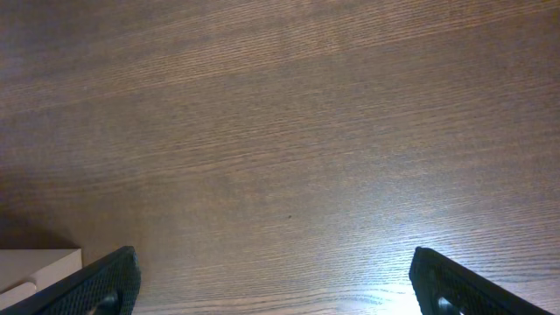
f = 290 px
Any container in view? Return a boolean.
True

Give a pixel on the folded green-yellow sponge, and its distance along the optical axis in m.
I can't see the folded green-yellow sponge here.

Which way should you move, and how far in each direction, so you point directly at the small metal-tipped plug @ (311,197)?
I can't tell, because I don't see any small metal-tipped plug.

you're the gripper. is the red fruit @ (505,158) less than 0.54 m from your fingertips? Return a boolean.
This photo doesn't show any red fruit.

